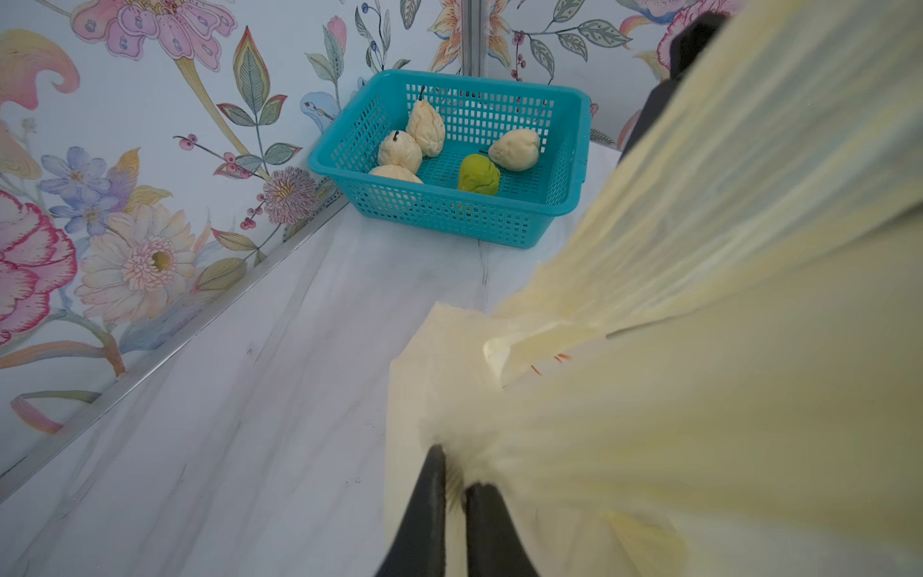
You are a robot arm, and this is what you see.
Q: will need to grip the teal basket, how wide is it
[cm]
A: 34.9 cm.
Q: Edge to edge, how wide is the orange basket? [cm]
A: Not in frame.
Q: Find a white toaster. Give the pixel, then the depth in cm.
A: White toaster not found.
